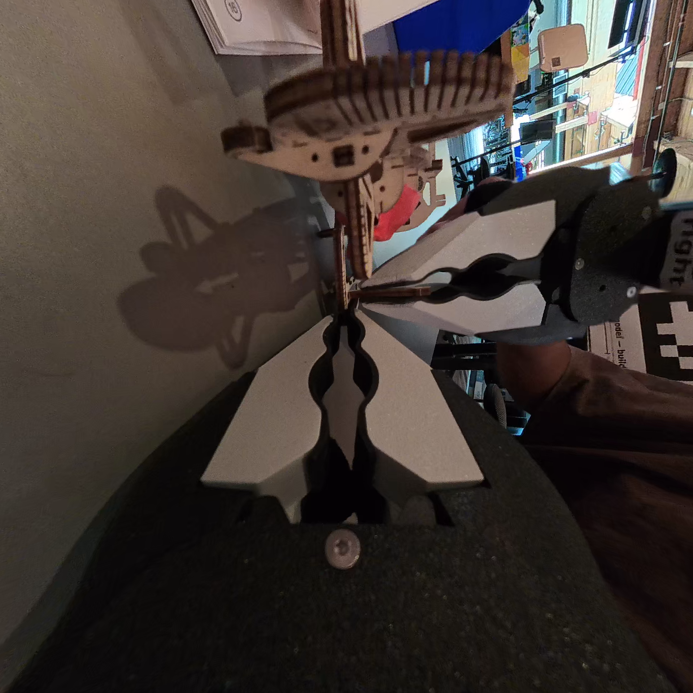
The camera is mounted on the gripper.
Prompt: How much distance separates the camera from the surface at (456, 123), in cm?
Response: It's about 6.2 cm away.

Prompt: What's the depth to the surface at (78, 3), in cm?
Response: About 6.8 cm.

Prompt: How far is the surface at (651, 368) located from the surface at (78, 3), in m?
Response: 0.671 m or so.

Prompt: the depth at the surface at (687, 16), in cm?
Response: Maybe 402.6 cm.

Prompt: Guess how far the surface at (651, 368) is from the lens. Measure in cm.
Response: 45.3 cm, roughly.

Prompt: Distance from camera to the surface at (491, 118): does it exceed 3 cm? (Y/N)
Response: Y.

